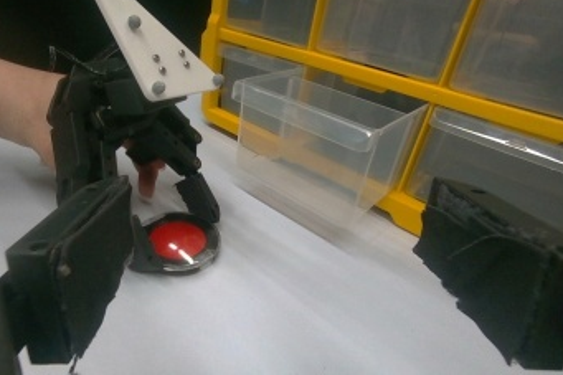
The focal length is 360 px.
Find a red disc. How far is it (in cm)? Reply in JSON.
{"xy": [179, 238], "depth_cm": 25.6}
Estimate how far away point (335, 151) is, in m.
0.243
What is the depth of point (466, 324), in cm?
22.6
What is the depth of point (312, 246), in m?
0.277
